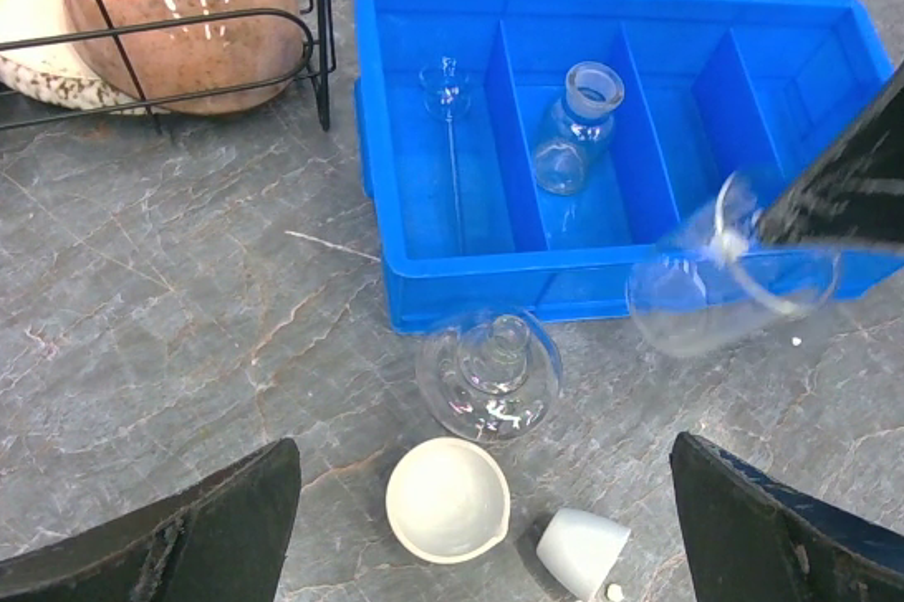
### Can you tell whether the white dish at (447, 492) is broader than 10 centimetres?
nope

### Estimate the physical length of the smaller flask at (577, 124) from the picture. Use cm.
about 8.6 centimetres

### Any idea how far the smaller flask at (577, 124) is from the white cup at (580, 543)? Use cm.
about 24.7 centimetres

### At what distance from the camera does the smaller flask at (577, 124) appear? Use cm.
about 39.5 centimetres

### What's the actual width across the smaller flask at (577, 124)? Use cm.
about 4.5 centimetres

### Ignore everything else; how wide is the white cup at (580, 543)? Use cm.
about 3.8 centimetres

